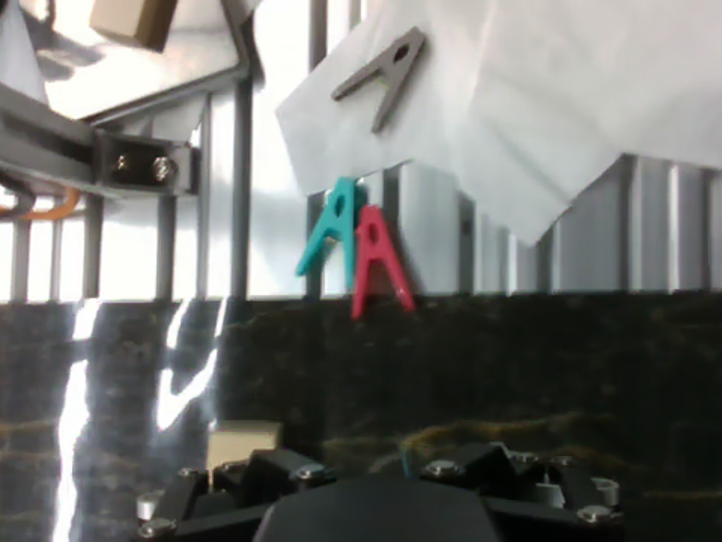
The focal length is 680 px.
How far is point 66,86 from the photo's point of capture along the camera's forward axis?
364 mm

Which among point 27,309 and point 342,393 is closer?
point 342,393

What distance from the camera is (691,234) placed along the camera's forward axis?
33.8cm

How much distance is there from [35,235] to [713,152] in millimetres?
357

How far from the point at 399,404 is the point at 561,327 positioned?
9.2 centimetres

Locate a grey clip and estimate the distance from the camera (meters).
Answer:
(405, 66), 0.346 meters

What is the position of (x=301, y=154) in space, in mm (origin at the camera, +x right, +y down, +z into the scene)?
(-32, -62, 362)

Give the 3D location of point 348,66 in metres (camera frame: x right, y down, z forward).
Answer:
(-0.007, -0.108, 0.359)

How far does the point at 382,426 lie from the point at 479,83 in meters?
0.182

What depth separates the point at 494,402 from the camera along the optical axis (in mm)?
344

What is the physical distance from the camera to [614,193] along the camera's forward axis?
0.343 metres

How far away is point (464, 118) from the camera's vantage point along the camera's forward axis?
0.346 metres

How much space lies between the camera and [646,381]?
336 mm

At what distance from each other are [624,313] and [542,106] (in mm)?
113

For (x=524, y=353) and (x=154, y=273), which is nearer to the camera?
(x=524, y=353)

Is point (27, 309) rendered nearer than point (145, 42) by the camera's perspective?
No

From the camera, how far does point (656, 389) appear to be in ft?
1.099

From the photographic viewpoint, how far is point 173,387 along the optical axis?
36.4 cm
